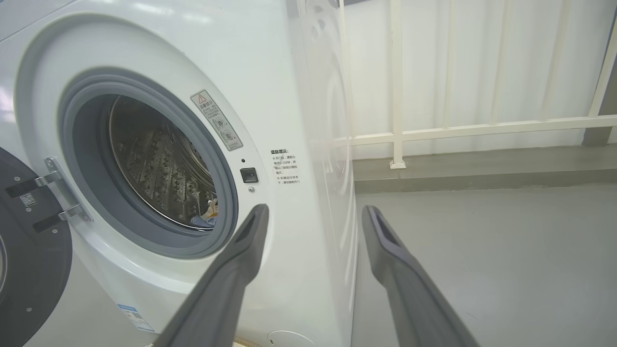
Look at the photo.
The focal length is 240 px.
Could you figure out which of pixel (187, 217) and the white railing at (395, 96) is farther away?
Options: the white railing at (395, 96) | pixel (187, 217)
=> the white railing at (395, 96)
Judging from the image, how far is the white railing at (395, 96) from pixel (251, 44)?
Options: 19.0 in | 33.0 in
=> 33.0 in
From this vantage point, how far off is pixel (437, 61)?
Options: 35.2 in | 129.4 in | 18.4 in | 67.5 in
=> 35.2 in
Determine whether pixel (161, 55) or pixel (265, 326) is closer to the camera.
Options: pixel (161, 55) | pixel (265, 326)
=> pixel (161, 55)
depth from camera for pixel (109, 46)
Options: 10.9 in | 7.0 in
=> 10.9 in
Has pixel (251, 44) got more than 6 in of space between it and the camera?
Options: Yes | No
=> Yes
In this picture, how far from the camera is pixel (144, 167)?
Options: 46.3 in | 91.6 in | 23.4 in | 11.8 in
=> 23.4 in
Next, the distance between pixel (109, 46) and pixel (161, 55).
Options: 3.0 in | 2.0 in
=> 3.0 in
